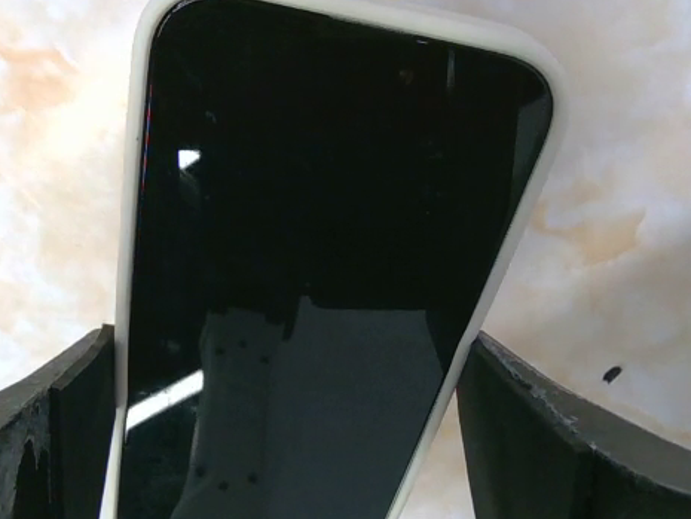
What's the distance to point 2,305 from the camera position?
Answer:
The camera is 0.191 metres from point 2,305.
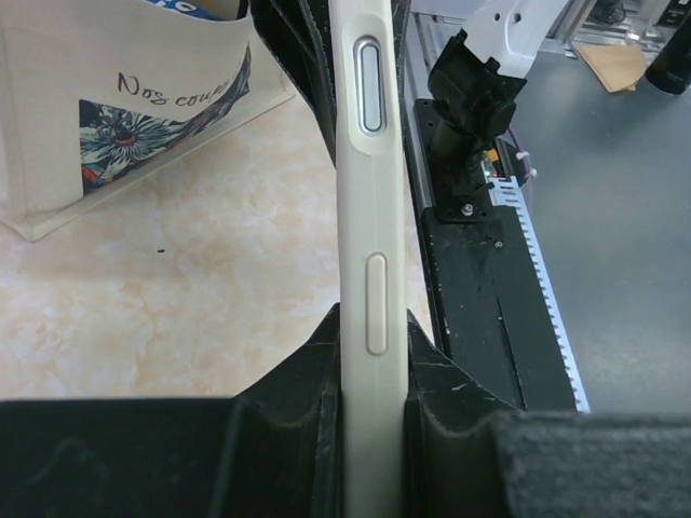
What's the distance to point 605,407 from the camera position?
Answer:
The camera is 0.428 metres from point 605,407.
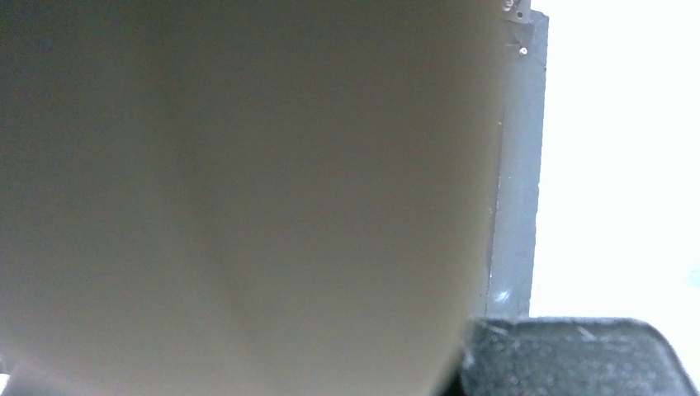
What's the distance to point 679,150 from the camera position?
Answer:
The camera is 0.462 metres from point 679,150.
